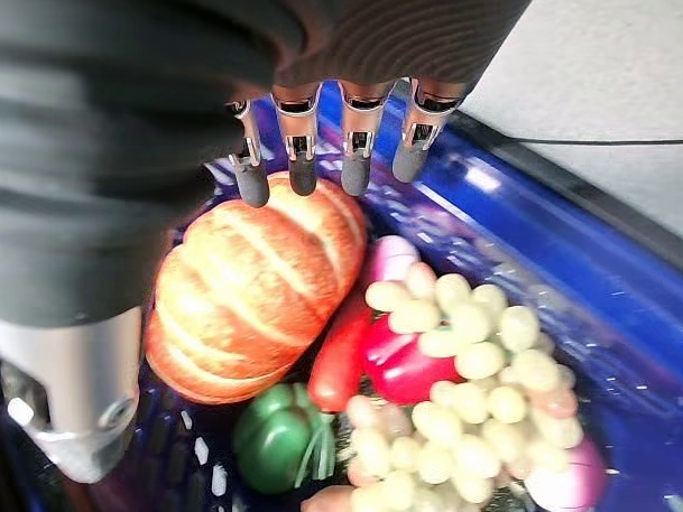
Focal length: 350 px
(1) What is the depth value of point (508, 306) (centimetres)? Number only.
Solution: 24.2
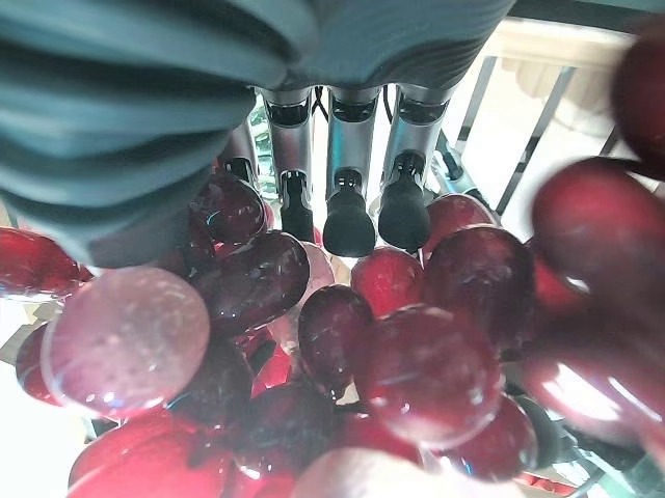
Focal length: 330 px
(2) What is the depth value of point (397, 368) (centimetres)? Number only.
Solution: 6.8
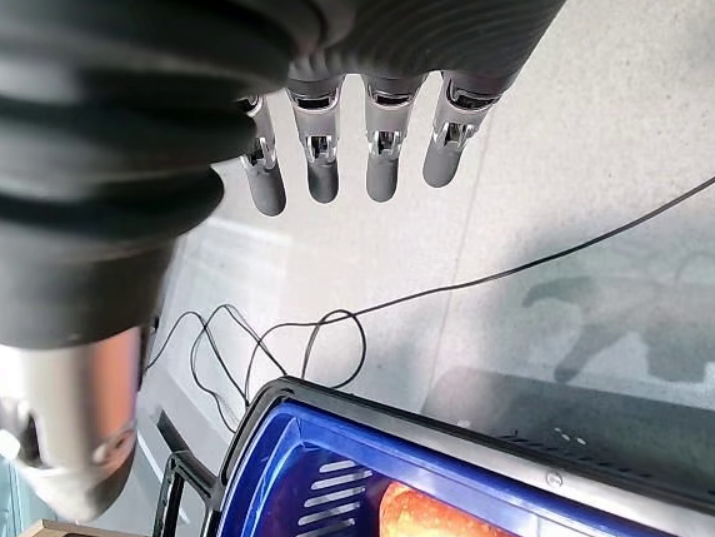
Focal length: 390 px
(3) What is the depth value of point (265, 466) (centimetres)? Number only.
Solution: 27.1
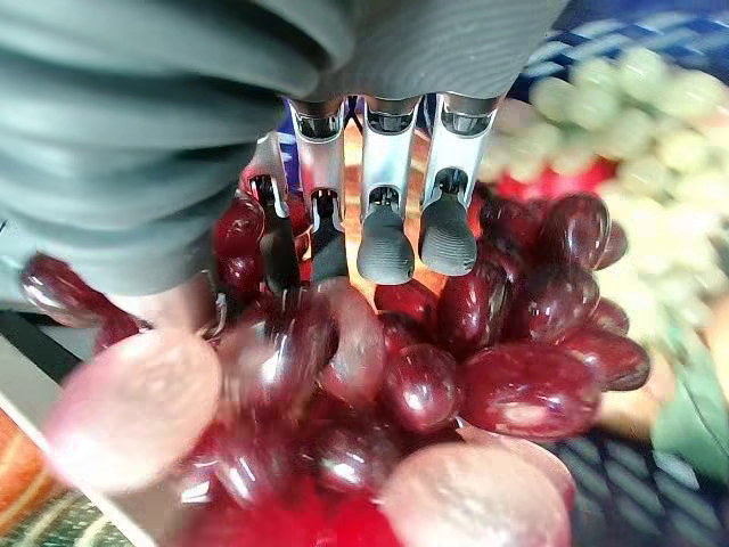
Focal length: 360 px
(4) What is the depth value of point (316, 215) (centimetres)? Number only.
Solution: 13.0
